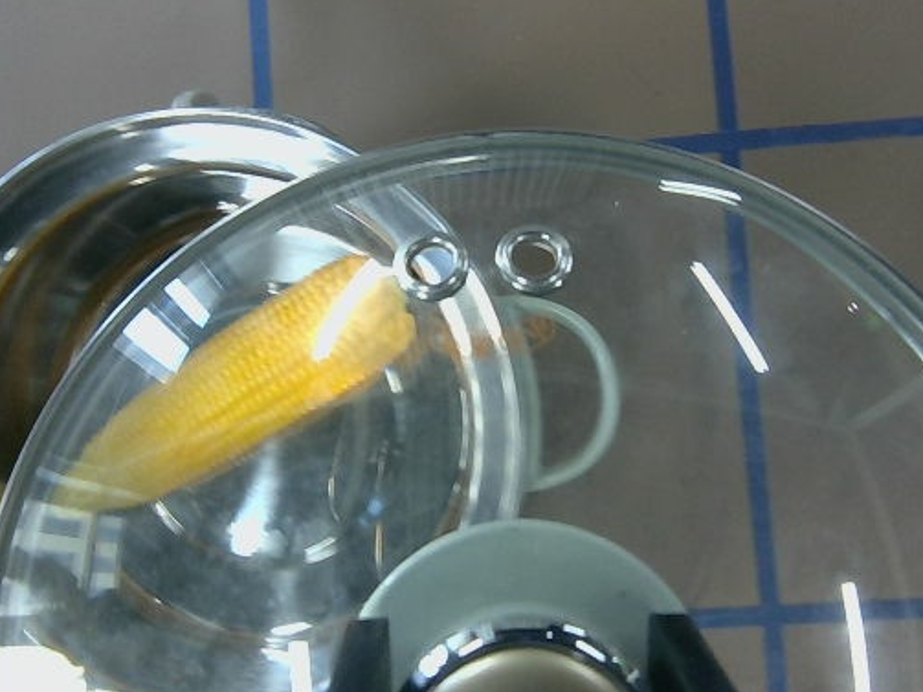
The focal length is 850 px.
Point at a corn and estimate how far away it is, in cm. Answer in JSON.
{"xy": [325, 338], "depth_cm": 23.9}
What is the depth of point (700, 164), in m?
0.21
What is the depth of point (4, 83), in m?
0.47
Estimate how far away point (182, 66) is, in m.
0.46
